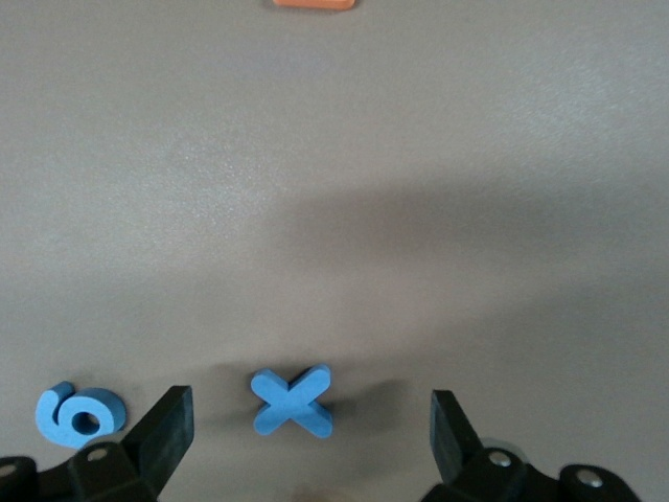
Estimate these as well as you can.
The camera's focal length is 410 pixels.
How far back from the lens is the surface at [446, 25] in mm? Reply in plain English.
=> It's about 150 mm away.
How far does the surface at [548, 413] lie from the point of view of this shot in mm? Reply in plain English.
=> It's 167 mm away.
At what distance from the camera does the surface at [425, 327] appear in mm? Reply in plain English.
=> Around 164 mm.
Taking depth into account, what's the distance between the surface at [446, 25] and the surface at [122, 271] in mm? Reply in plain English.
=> 159 mm
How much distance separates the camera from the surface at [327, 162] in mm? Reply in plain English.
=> The camera is 157 mm from the surface at [327, 162].
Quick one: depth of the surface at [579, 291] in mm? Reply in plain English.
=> It's roughly 161 mm from the lens.
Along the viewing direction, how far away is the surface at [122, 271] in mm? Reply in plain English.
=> Its depth is about 164 mm.
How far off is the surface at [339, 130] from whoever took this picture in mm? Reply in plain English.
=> It's about 155 mm away.
